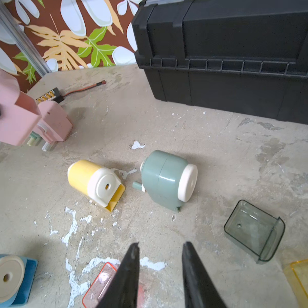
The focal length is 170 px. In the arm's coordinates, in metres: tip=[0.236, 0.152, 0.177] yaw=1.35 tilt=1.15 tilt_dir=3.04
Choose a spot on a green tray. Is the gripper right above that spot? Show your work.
Green tray: pixel (254, 232)
Spot straight below the gripper: (192, 279)
Gap right in the image ≈ 0.090 m
Gap up in the image ≈ 0.050 m
Image right, in the arm's axes = (cos(yaw), sin(yaw)) = (cos(1.35), sin(1.35)) = (0.219, 0.976)
Image up, in the arm's axes = (-sin(yaw), cos(yaw)) = (-0.976, 0.219)
Move = gap right × image right + gap up × image up = 0.090 × (0.219, 0.976) + 0.050 × (-0.976, 0.219) = (-0.029, 0.099) m
New position = tip + move = (0.236, 0.152) + (-0.029, 0.099) = (0.207, 0.251) m
Length of the move = √((-0.029)² + 0.099²) = 0.103 m
Lined up (within 0.02 m)? 0.103 ≥ 0.02, so no
